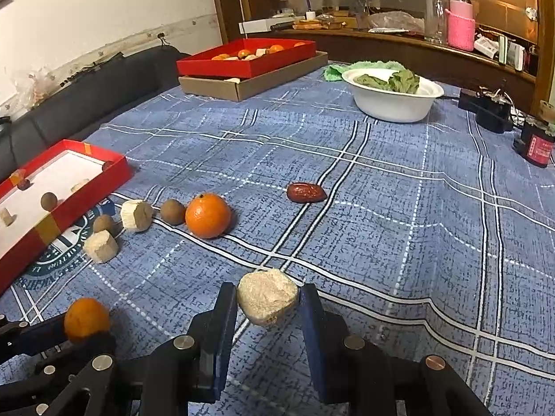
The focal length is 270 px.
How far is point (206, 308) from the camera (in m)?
0.162
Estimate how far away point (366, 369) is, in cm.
6.6
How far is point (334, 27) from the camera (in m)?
0.771
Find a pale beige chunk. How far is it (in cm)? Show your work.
Pixel: (267, 296)
Edges: (245, 274), (286, 315)
Apparent size = √((286 - 245)² + (315 - 274)²) = 58 px
True size ≈ 2.6 cm
Distance from the camera = focal length · true size / apparent size = 270 · 2.6 / 58 = 12.1 cm
